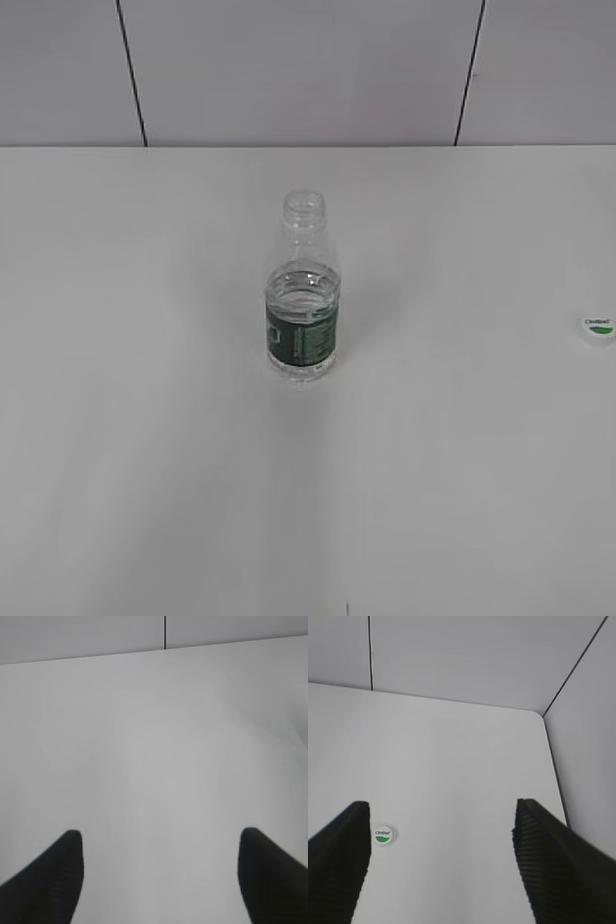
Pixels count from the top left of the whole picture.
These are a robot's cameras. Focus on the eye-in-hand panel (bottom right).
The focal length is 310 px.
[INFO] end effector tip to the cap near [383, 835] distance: 400 millimetres.
